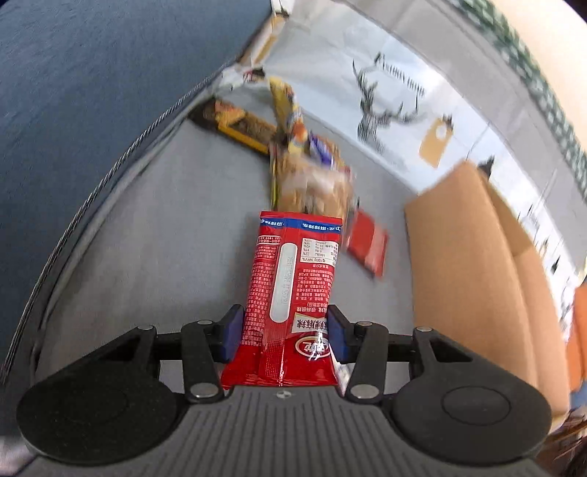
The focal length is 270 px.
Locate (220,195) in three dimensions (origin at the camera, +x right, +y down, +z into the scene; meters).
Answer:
(-0.058, -0.045, 0.234)

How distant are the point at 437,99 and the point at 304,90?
294 millimetres

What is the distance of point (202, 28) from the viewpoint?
163mm

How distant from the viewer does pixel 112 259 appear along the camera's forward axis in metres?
0.15

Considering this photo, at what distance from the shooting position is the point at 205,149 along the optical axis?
253mm

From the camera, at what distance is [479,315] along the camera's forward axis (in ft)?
0.66

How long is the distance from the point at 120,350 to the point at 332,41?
0.56 metres

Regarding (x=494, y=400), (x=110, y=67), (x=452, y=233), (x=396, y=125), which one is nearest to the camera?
(x=494, y=400)

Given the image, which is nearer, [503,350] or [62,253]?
[62,253]

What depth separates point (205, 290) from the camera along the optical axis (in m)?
0.18

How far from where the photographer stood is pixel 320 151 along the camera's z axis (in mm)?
313

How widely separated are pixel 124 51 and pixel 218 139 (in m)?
0.17

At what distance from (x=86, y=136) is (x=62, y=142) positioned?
21mm

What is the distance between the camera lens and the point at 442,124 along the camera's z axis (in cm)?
48.4

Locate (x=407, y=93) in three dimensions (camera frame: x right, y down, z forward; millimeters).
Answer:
(246, -309, 451)

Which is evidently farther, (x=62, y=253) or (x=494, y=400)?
(x=62, y=253)

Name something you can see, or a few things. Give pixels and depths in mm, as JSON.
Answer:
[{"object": "blue backrest", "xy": [92, 92], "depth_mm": 86}, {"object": "red snack packet", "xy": [294, 279], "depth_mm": 153}]

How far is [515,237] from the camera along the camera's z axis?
1.228 feet
